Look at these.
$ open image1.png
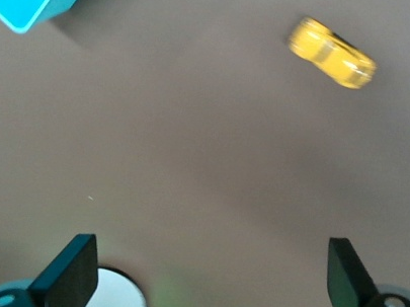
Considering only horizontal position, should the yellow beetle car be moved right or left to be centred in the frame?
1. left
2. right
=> 1.
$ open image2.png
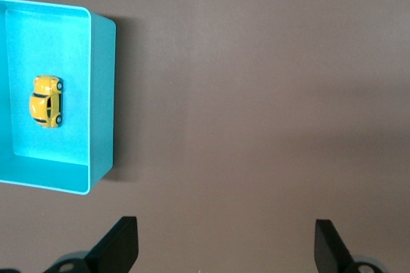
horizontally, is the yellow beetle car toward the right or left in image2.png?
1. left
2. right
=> 1.
